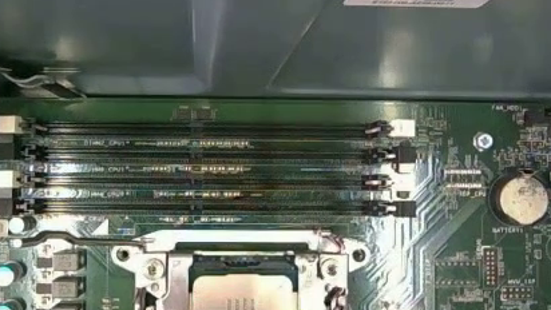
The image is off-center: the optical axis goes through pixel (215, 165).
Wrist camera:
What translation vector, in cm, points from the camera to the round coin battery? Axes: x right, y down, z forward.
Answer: (12.4, 1.3, 21.3)
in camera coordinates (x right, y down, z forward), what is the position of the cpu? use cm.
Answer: (0.8, 5.6, 20.6)
